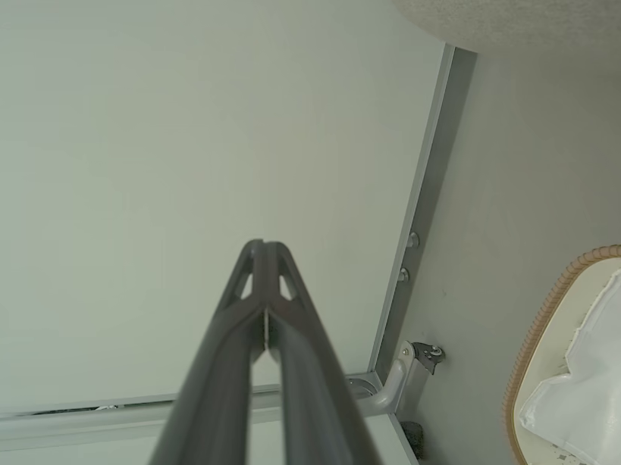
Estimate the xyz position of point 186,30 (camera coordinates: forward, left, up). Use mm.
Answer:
(540, 180, 294)

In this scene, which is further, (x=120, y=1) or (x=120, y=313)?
(x=120, y=313)

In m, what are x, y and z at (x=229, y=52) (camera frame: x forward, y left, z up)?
(0.568, 0.122, 0.271)

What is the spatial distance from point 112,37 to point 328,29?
0.317 meters

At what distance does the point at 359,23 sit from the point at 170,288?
1.872 ft

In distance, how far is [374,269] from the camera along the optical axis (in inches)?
32.55

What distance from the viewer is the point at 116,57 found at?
0.531 m

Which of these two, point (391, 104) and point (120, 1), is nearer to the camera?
point (120, 1)

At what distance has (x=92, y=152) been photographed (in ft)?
1.897

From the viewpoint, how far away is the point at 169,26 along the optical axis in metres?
0.532

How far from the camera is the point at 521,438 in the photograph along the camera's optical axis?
0.440 m

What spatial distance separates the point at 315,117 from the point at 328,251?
26.5cm

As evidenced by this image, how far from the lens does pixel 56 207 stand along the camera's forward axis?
60.3 centimetres

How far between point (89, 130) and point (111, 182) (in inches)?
3.53

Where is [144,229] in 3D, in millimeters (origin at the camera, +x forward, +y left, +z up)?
(663, 304, 7)

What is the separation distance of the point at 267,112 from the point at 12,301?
0.609m

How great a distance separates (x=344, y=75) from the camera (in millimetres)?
624

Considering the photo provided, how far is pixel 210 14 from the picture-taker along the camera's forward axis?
0.539m

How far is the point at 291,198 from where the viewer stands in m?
0.699

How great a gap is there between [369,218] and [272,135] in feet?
0.827

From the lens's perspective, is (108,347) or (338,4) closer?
(338,4)
